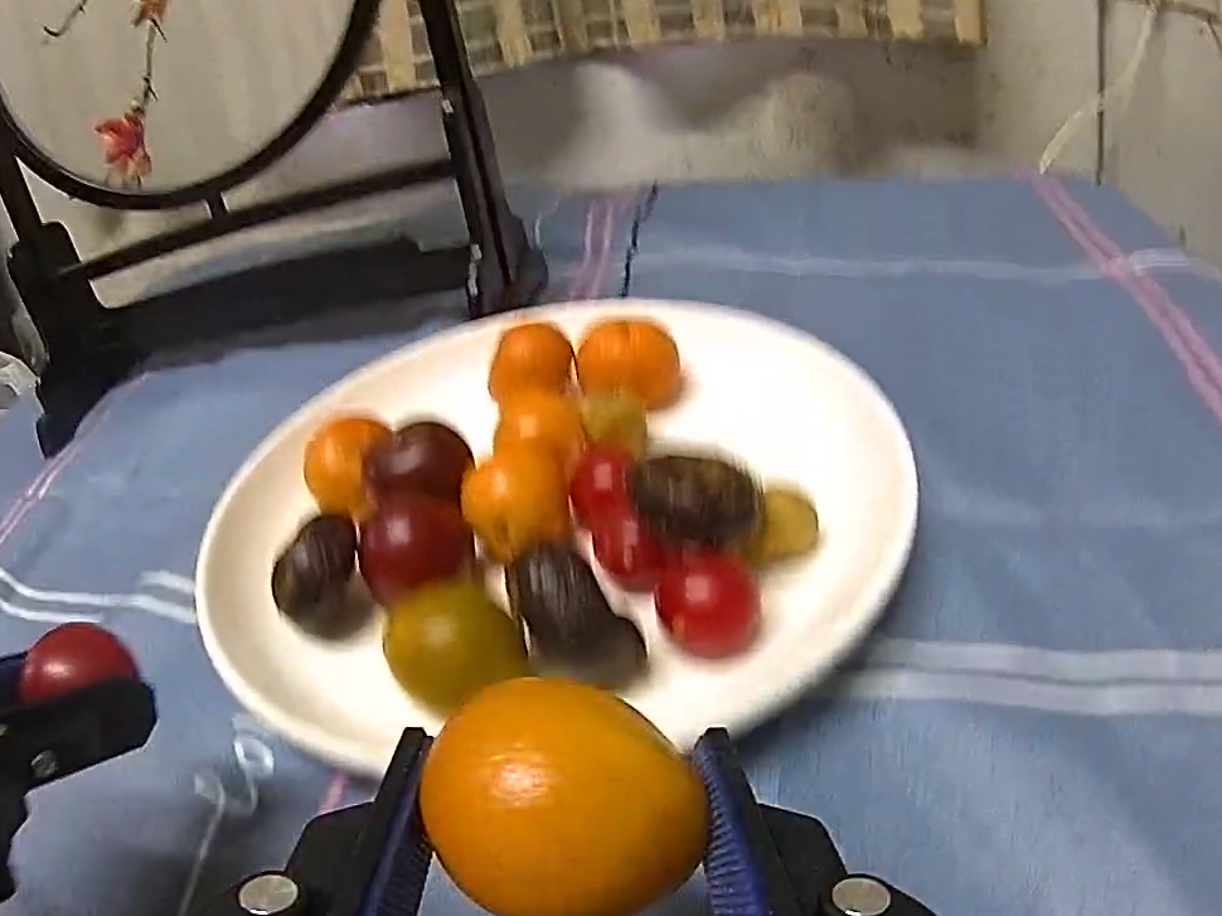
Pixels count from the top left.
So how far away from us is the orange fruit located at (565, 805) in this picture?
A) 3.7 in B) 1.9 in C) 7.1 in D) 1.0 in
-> A
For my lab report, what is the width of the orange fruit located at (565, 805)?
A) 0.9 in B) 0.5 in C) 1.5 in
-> C
